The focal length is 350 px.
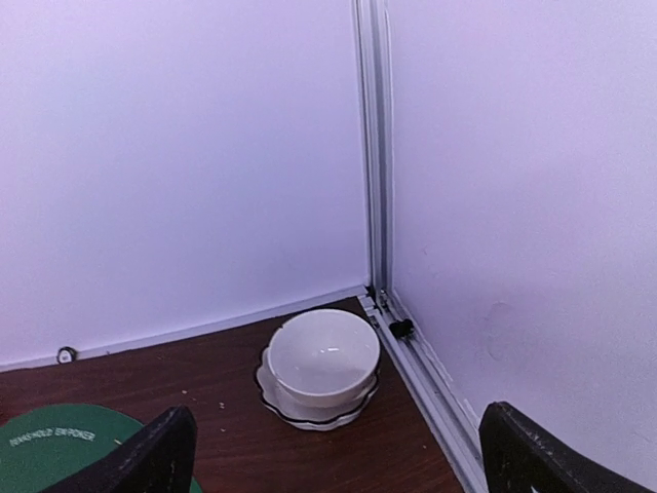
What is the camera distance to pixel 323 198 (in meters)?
0.461

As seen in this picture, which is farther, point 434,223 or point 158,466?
point 434,223

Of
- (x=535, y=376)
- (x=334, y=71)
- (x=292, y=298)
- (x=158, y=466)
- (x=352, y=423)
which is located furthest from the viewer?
(x=292, y=298)

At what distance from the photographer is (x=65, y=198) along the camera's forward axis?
1.146 ft

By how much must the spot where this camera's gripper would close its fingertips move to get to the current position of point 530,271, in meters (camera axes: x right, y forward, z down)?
(0.147, 0.142, -0.034)

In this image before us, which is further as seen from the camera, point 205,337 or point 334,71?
point 205,337

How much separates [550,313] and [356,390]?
19.0cm

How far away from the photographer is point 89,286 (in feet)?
1.370

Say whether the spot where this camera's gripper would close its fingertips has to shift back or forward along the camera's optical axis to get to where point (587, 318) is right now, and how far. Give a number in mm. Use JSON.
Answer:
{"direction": "forward", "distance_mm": 88}

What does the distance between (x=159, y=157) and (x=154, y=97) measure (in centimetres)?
7.3

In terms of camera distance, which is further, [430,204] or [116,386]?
[116,386]

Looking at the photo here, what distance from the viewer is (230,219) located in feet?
1.432

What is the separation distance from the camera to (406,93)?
13.84 inches

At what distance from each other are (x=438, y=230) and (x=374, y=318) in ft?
0.647

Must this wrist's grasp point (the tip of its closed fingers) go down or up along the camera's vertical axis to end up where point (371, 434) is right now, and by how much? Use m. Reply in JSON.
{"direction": "down", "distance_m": 0.151}

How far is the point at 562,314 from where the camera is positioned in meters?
0.205

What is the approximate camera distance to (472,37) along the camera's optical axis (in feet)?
0.724

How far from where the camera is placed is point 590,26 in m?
0.123

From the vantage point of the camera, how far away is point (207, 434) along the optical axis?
1.123 ft

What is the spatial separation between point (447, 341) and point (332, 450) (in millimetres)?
186

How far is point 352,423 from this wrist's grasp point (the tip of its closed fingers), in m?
0.296

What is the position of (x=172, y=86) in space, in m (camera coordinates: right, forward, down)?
(-0.178, 0.332, -0.175)

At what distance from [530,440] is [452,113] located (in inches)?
10.87

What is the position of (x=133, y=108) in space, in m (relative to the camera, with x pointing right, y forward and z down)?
(-0.225, 0.329, -0.153)

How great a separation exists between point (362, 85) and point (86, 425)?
0.563 meters

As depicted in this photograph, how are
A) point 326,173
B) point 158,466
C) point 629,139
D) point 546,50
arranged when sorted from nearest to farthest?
point 158,466 → point 629,139 → point 546,50 → point 326,173

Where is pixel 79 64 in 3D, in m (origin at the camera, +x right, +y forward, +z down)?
(-0.283, 0.280, -0.200)
